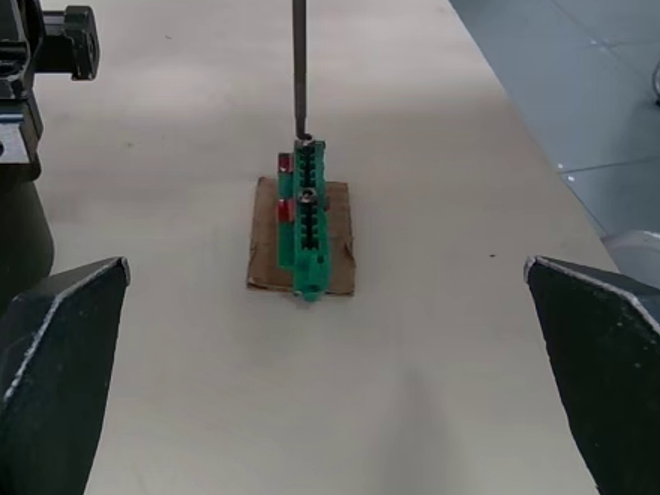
Question: depth from camera for point (381, 114)
Answer: That's 19.6 centimetres.

Question: Can you tell how much farther the camera is from point (180, 96) than from point (221, 398)?
Answer: Just about 6.5 centimetres.

Question: How long would a straight line from point (180, 96) to point (621, 374) be?
Answer: I get 15.6 centimetres.

